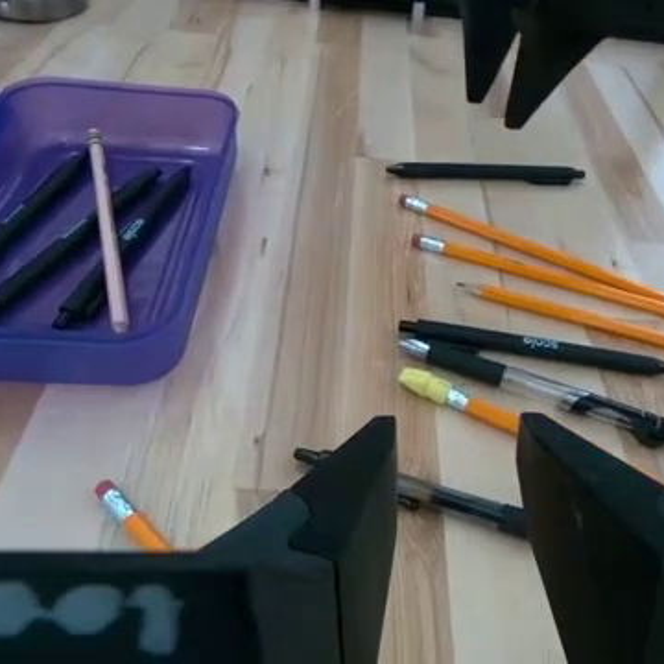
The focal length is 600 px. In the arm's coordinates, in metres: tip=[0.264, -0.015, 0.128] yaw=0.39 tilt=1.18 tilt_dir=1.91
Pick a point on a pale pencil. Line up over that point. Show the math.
Pale pencil: pixel (102, 218)
Where the gripper would land: below the image
Error right in the image ≈ -0.164 m
Error up in the image ≈ 0.210 m
Image right, in the arm's axes = (cos(yaw), sin(yaw)) = (cos(0.39), sin(0.39)) = (0.925, 0.380)
Image up, in the arm's axes = (-sin(yaw), cos(yaw)) = (-0.380, 0.925)
Move = error right × image right + error up × image up = -0.164 × (0.925, 0.380) + 0.210 × (-0.380, 0.925) = (-0.231, 0.132) m
Target = tip + move = (0.264, -0.015) + (-0.231, 0.132) = (0.033, 0.117) m
Length of the move = √((-0.231)² + 0.132²) = 0.266 m
Lined up before the move (within 0.02 m)? 0.266 ≥ 0.02, so no
